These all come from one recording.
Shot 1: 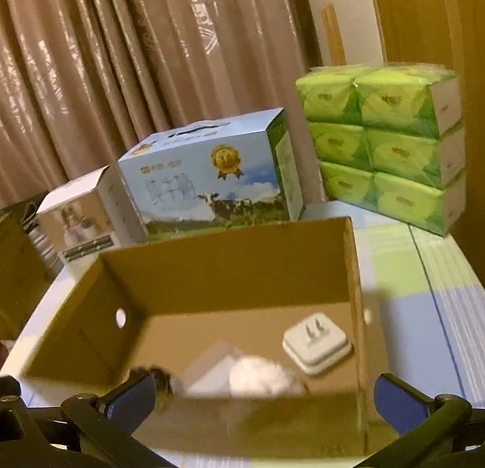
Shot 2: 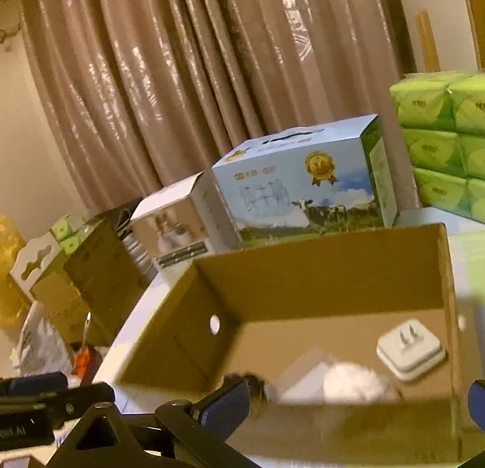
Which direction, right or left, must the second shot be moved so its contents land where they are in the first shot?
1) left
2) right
1

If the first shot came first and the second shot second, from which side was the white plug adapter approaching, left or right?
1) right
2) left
2

